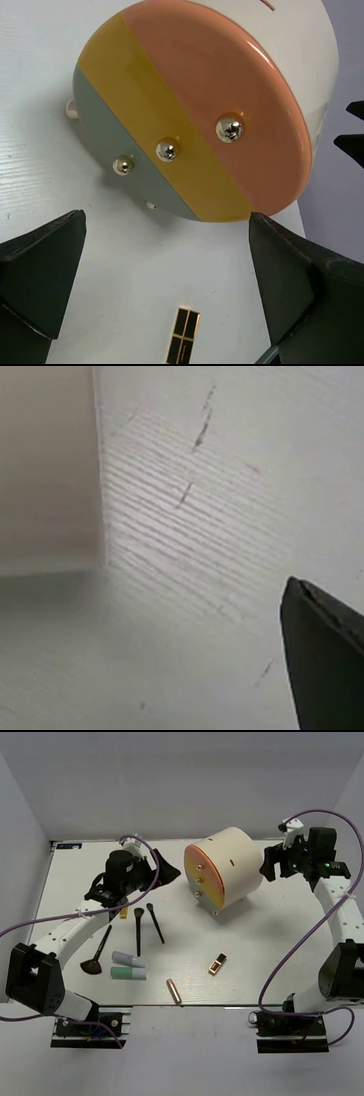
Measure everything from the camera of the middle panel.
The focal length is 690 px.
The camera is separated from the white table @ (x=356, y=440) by 0.381 meters.
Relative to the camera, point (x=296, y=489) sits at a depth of 0.377 meters.
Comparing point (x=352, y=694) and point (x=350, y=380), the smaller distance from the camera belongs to point (x=352, y=694).
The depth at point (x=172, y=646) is 0.366 meters.
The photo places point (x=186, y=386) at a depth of 0.377 meters.
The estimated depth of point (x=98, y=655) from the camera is 0.363 meters.
